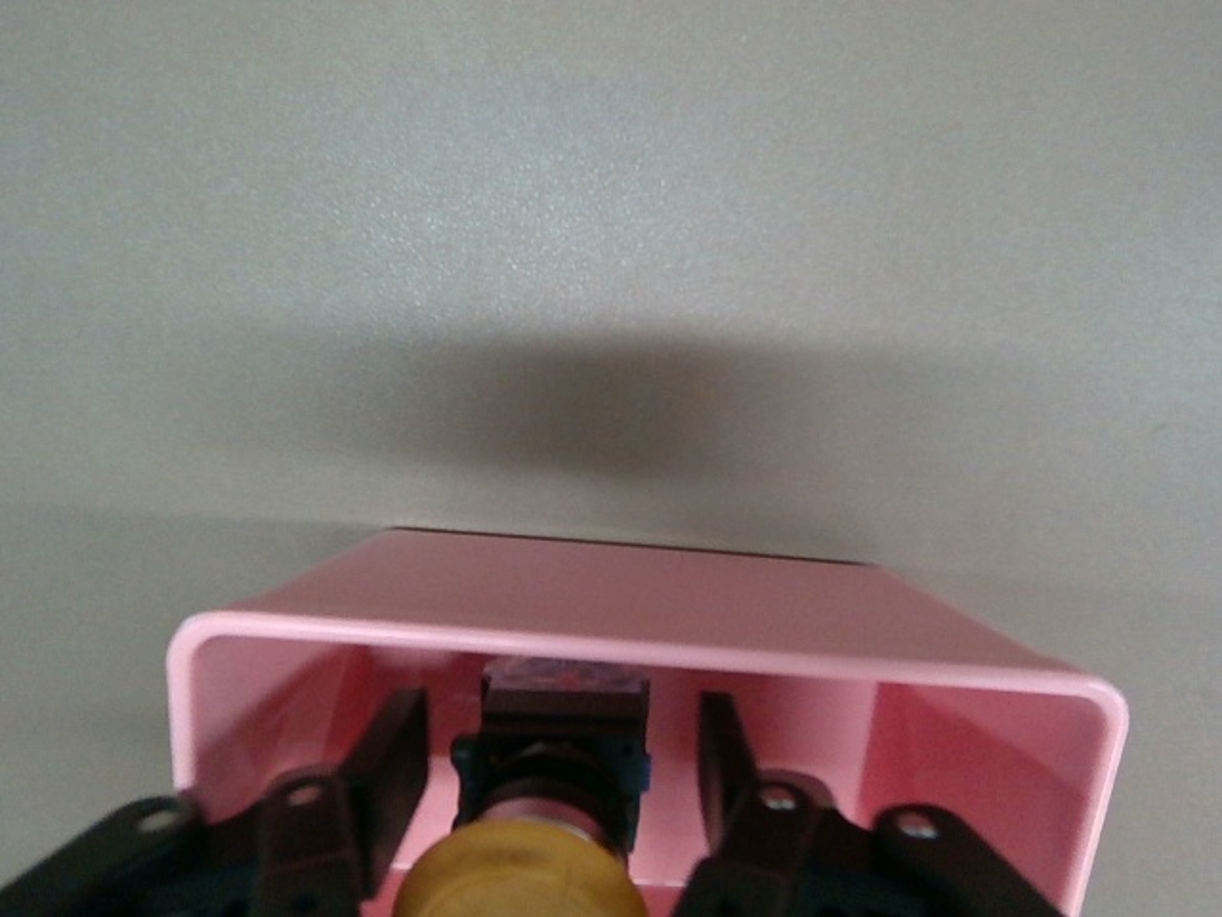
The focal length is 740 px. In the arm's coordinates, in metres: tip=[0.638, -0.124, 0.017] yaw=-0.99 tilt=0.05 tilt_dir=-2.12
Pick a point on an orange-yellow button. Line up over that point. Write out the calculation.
Orange-yellow button: at (537, 868)
Spot straight below the gripper: (569, 690)
Error right in the image ≈ -0.002 m
Error up in the image ≈ 0.013 m (as if seen from straight overhead; perspective puts the point's pixel below the landing spot)
Image right, in the arm's axes = (cos(yaw), sin(yaw)) = (cos(-0.99), sin(-0.99)) = (0.549, -0.836)
Image up, in the arm's axes = (-sin(yaw), cos(yaw)) = (0.836, 0.549)
Move = error right · image right + error up · image up = -0.002 · (0.549, -0.836) + 0.013 · (0.836, 0.549) = (0.010, 0.009) m
New position = tip + move = (0.638, -0.124) + (0.010, 0.009) = (0.648, -0.115) m
Length of the move = √(0.010² + 0.009²) = 0.013 m
Lined up before the move (within 0.02 m)? 0.013 < 0.02, so yes
